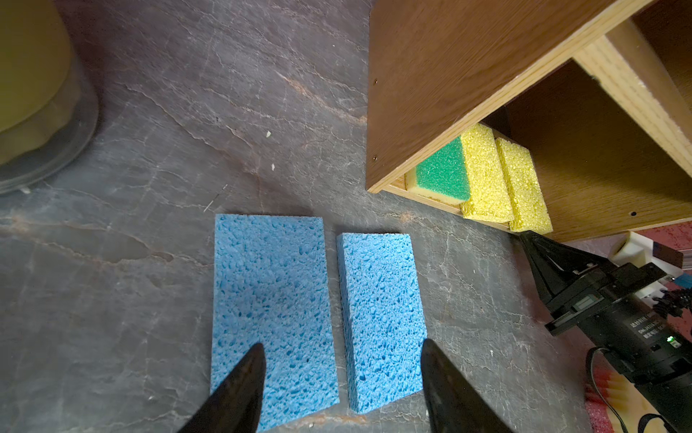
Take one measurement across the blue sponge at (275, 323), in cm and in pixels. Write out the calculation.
Real size: about 7.4 cm
Opposite edges: (213, 321), (331, 325)
Apparent size = sqrt((331 - 213)^2 + (325 - 321)^2) = 118 px
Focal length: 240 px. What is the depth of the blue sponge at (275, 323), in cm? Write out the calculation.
Depth = focal length * real size / apparent size = 240 * 7.4 / 118 = 15.1 cm
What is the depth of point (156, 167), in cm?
16.4
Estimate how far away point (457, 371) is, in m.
0.077
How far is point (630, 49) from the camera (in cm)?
12.1
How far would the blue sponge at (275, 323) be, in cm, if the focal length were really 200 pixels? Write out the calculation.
Depth = focal length * real size / apparent size = 200 * 7.4 / 118 = 12.5 cm
